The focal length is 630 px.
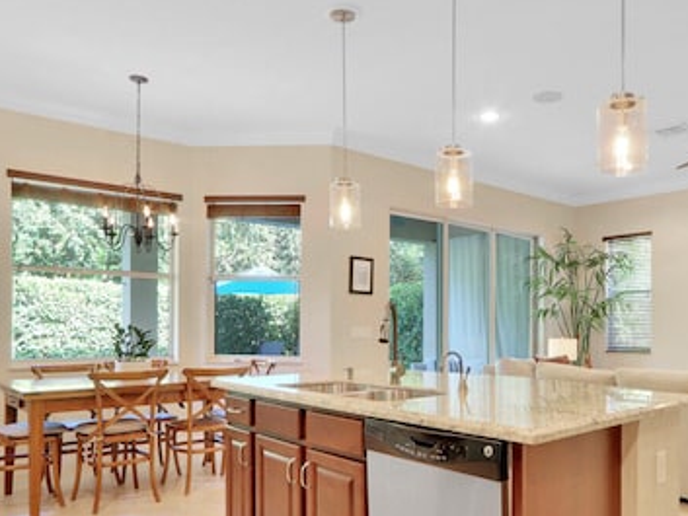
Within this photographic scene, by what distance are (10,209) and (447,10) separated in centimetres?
374

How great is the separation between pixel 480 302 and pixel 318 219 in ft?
8.20

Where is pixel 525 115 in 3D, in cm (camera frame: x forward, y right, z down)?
(516, 153, -120)

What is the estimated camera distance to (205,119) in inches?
221

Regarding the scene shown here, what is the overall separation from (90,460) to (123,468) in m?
0.48

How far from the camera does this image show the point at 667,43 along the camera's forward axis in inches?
145

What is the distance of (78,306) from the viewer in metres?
5.52

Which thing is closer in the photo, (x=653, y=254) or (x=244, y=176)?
(x=244, y=176)

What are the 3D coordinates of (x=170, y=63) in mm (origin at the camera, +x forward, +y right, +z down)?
(4443, -1142, -1306)

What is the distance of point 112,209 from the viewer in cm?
563

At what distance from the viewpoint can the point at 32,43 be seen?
14.0ft

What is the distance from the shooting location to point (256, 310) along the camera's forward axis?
5.88 m

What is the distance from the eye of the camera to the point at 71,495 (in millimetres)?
4356

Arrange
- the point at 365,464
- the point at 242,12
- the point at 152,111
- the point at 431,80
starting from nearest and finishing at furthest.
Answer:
1. the point at 365,464
2. the point at 242,12
3. the point at 431,80
4. the point at 152,111

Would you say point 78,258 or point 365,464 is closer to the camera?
point 365,464

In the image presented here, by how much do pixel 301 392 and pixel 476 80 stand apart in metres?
2.81

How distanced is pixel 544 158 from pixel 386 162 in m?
1.71

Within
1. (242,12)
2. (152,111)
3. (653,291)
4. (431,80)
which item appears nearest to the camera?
(242,12)

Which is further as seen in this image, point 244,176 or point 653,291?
point 653,291

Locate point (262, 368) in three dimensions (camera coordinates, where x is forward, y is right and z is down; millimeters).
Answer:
(5663, -706, 992)

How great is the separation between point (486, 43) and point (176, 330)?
3673 mm

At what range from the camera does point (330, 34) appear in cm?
386

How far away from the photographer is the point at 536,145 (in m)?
5.97
